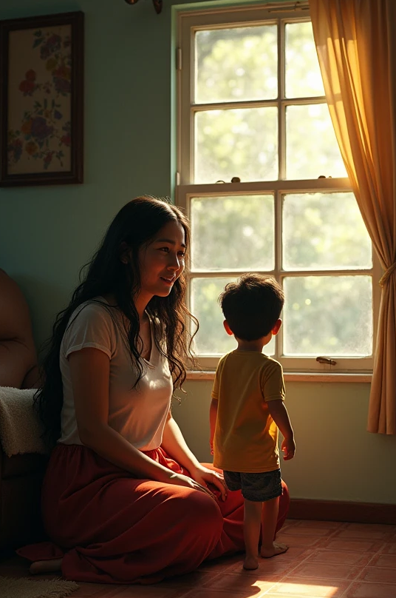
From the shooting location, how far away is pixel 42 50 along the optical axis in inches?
155

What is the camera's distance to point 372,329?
11.4 feet

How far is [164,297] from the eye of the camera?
301cm

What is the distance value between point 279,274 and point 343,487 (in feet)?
3.13

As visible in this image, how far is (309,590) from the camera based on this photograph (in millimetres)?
2380

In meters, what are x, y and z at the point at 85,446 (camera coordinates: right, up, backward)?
(-0.37, -0.48, -2.67)

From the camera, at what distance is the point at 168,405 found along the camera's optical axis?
2845mm

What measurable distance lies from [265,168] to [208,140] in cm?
31

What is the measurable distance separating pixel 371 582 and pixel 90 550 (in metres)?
0.86

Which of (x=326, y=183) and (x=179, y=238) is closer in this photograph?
(x=179, y=238)

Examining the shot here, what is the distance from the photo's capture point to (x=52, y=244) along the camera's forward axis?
3.93 m

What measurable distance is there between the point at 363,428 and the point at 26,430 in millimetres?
1460

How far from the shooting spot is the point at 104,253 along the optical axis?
281 centimetres

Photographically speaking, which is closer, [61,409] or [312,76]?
[61,409]

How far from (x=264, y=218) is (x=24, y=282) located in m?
1.20

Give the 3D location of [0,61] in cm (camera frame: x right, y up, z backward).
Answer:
(-96, 115, -400)

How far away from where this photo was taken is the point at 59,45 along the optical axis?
3.92m

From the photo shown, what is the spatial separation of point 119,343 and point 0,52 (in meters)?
2.00

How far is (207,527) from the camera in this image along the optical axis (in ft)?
8.00

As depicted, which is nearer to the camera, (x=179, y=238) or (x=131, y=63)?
(x=179, y=238)

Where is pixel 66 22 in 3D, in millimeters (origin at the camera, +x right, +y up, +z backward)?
(-621, 1308, -3902)
